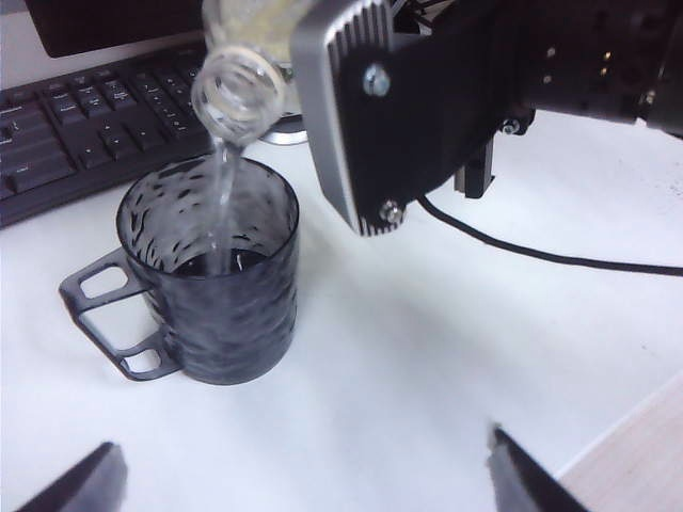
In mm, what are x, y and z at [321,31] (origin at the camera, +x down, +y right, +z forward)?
(-55, -7, 119)

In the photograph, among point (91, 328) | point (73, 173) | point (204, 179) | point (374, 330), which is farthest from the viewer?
point (73, 173)

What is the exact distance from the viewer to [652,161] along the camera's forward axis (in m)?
0.424

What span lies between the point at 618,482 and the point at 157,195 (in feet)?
0.881

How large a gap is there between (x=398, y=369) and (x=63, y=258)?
0.219m

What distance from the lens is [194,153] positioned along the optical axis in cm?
36.1

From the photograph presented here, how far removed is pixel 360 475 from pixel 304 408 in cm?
4.4

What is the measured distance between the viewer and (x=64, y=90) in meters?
0.379

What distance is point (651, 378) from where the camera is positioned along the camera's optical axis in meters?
0.287

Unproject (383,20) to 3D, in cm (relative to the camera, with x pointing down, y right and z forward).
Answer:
(-5.9, 0.8, 12.2)

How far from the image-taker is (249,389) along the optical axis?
26.1 centimetres

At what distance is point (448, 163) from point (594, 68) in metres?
0.053

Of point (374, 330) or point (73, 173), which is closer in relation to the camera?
point (374, 330)

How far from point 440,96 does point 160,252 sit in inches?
6.50

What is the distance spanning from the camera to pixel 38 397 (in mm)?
249

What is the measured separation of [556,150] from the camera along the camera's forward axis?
42.2cm

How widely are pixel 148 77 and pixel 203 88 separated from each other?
0.268m

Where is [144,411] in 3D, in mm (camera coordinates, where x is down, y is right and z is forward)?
(79, -105, 249)

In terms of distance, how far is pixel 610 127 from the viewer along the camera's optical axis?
453 millimetres

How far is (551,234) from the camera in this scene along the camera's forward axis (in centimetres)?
35.6

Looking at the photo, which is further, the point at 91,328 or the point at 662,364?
the point at 662,364

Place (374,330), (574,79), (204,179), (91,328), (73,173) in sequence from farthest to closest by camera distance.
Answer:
(73,173)
(374,330)
(204,179)
(91,328)
(574,79)

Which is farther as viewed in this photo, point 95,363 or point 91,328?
point 95,363
